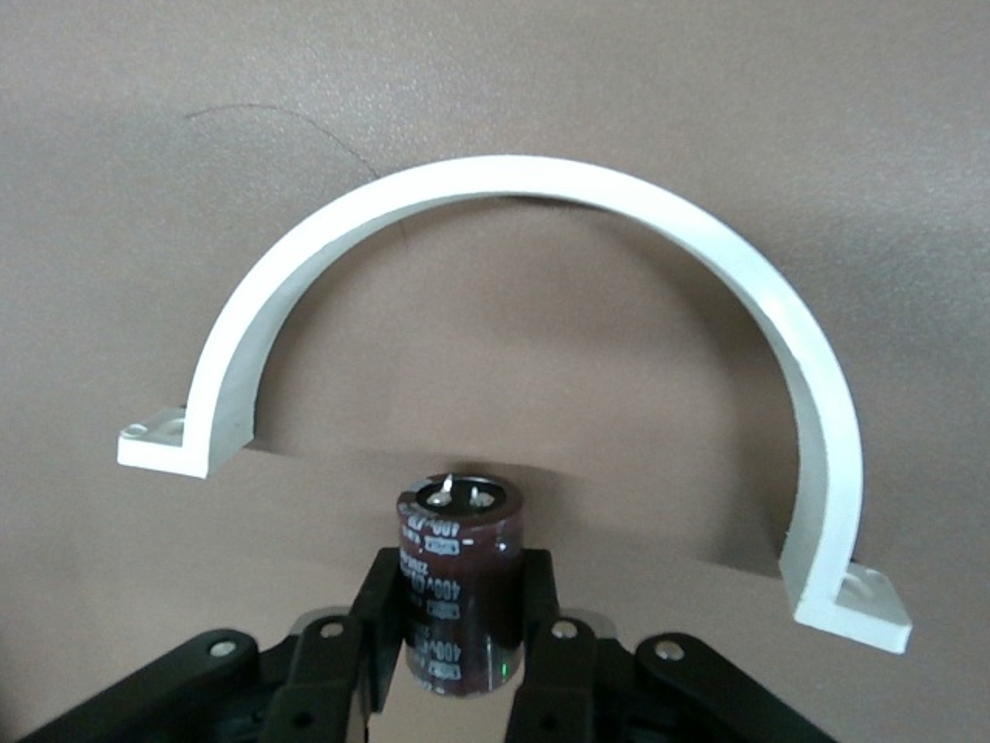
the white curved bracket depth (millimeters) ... 141
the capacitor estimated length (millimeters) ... 51
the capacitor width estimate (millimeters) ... 26
